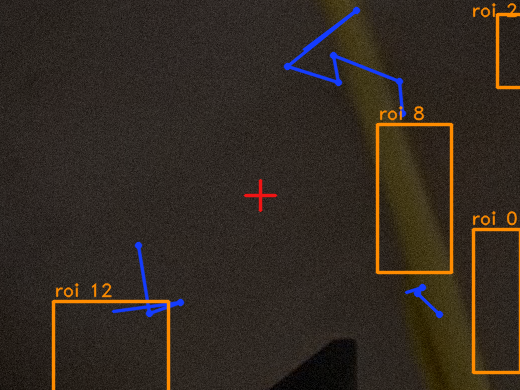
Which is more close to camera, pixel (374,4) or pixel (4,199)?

Pixel (374,4).

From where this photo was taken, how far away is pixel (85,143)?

19 centimeters.

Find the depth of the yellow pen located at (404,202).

17 centimeters.

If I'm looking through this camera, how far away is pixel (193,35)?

18 centimeters.

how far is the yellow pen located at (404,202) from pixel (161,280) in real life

7 centimeters.

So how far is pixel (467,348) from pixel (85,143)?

12 centimeters.

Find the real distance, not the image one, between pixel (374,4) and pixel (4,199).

12 centimeters.

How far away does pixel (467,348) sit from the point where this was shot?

17 centimeters.

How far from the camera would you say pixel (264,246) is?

18 centimeters.

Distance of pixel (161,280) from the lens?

19 centimeters.

